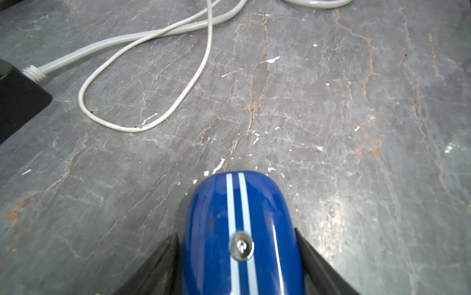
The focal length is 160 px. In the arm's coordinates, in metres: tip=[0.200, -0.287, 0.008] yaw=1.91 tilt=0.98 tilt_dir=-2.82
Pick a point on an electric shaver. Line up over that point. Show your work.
Electric shaver: pixel (239, 217)
Spot straight below the gripper: (234, 242)
Error right in the picture ≈ 0.002 m
Error up in the picture ≈ 0.008 m
Picture right, in the arm's axes = (cos(yaw), sin(yaw)) = (cos(1.91), sin(1.91)) = (-0.333, 0.943)
Picture up, in the arm's axes = (-sin(yaw), cos(yaw)) = (-0.943, -0.333)
Move = error right * picture right + error up * picture up = 0.002 * (-0.333, 0.943) + 0.008 * (-0.943, -0.333) = (-0.008, -0.001) m
New position = tip + move = (0.200, -0.287) + (-0.008, -0.001) = (0.192, -0.288) m
Distance to move = sqrt((-0.008)^2 + (-0.001)^2) = 0.008 m
Lined up already (within 0.02 m)? 0.008 < 0.02, so yes
